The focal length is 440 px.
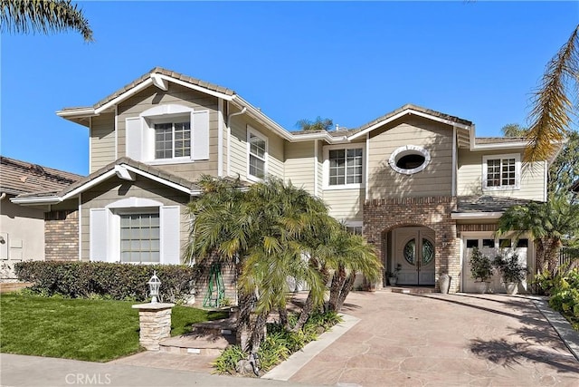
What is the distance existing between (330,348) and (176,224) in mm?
6228

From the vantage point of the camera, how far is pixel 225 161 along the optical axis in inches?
530

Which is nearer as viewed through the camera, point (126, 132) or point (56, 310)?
point (56, 310)

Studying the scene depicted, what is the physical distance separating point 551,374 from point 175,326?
23.4 feet

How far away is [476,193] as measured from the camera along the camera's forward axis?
17.9 m

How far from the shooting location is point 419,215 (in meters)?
16.2

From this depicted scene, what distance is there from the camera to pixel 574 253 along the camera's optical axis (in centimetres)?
1388

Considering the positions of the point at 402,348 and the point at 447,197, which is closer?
the point at 402,348

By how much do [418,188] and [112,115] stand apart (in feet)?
37.0

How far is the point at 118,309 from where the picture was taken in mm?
10734

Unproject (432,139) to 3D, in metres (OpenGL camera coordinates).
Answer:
(5.36, 2.03, -16.59)

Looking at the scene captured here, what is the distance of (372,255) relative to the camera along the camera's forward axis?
9.58 m

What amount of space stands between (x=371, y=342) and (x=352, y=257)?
174cm

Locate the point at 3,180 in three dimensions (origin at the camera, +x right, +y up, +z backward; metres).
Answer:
(-9.83, 0.43, -15.24)

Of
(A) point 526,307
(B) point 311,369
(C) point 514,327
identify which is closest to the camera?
(B) point 311,369

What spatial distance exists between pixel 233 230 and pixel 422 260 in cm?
1323

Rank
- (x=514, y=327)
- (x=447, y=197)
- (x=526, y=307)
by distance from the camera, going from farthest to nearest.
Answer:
(x=447, y=197) → (x=526, y=307) → (x=514, y=327)

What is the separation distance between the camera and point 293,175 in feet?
58.8

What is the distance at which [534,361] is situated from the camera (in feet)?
24.9

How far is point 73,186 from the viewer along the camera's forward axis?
43.9 ft

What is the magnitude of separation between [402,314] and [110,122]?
11.3 meters

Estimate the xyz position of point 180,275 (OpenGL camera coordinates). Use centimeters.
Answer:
(-296, -221, -1205)

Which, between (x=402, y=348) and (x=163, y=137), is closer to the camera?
(x=402, y=348)
